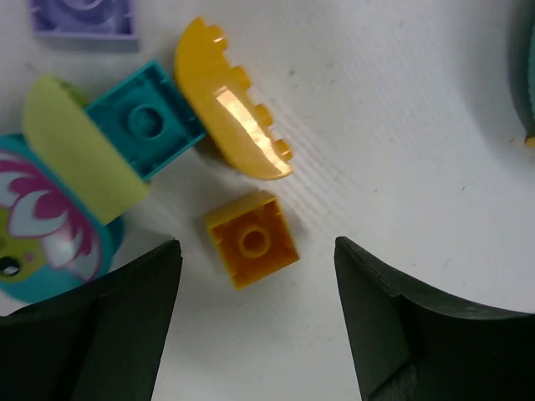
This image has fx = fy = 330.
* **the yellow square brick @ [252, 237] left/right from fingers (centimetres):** left by 0.2
